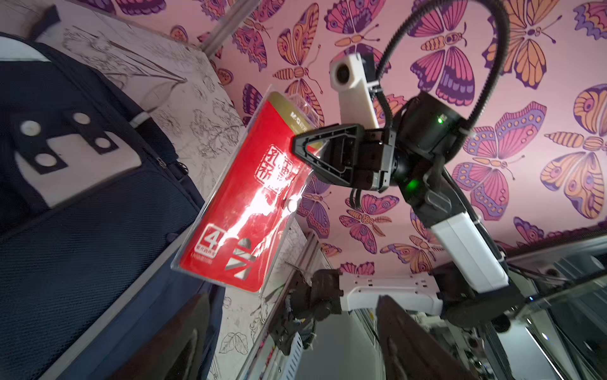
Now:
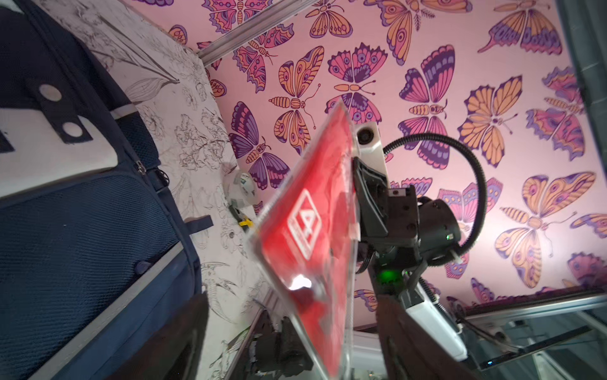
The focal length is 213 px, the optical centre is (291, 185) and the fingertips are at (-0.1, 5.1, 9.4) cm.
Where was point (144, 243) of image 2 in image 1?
[170, 220]
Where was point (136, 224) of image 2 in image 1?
[161, 207]
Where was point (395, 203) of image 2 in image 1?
[365, 151]
